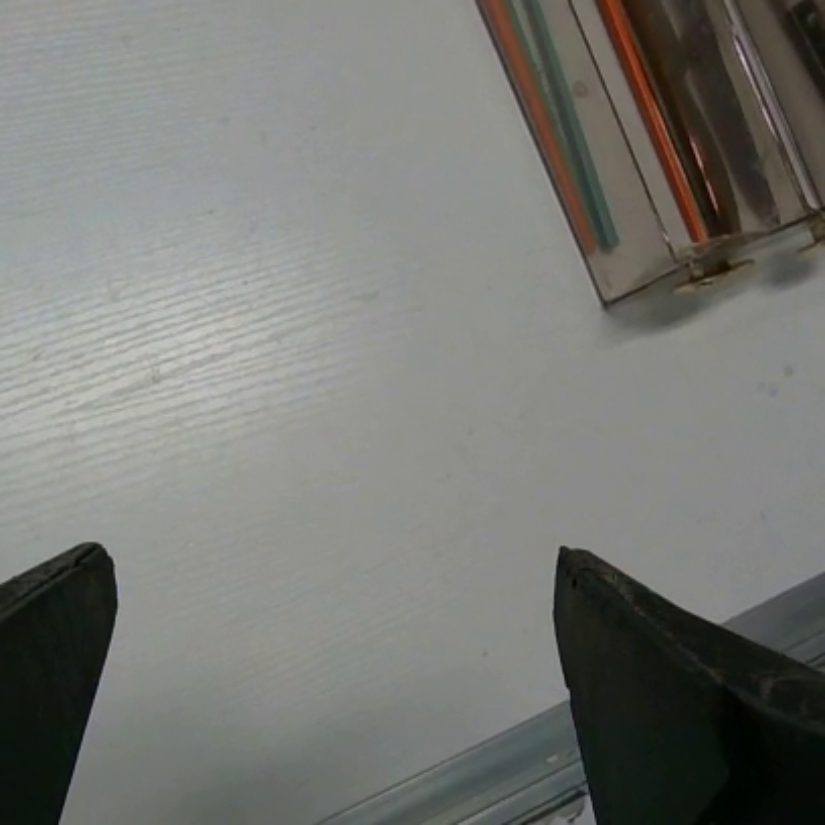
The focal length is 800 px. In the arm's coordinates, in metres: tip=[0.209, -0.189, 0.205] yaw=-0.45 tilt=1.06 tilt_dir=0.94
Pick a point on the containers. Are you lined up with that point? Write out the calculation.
Containers: pixel (637, 247)
Going straight down, the gripper lands at: (211, 580)
Offset right in the picture ~ 0.210 m
Offset up in the picture ~ 0.170 m
Picture right, in the arm's axes = (cos(yaw), sin(yaw)) = (cos(-0.45), sin(-0.45)) = (0.900, -0.435)
Picture up, in the arm's axes = (-sin(yaw), cos(yaw)) = (0.435, 0.900)
Move = offset right * picture right + offset up * picture up = 0.210 * (0.900, -0.435) + 0.170 * (0.435, 0.900) = (0.263, 0.062) m
New position = tip + move = (0.209, -0.189) + (0.263, 0.062) = (0.472, -0.127) m
Length of the move = sqrt(0.263**2 + 0.062**2) = 0.270 m
Lined up (within 0.02 m)? 0.270 >= 0.02, so no
